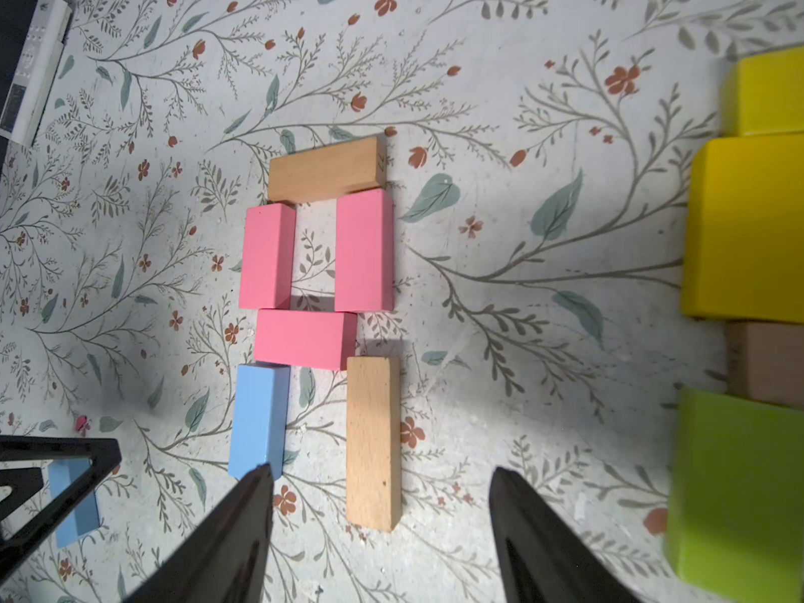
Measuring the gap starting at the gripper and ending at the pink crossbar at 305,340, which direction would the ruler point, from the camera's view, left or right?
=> left
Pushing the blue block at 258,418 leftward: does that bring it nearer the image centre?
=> no
